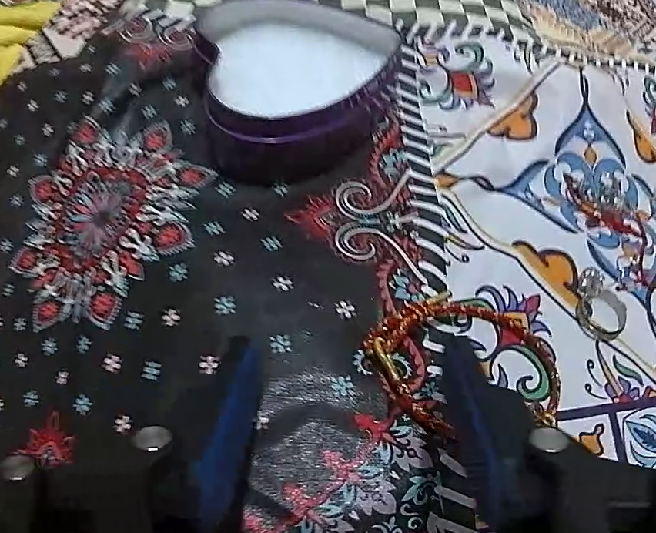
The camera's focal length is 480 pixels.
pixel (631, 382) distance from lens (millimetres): 149
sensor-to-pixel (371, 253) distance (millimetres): 170
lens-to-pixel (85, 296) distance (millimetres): 165
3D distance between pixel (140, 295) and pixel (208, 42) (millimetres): 111
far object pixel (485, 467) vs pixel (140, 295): pixel (140, 295)
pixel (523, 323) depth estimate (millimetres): 161
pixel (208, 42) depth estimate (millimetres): 185
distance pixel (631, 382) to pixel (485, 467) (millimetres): 114
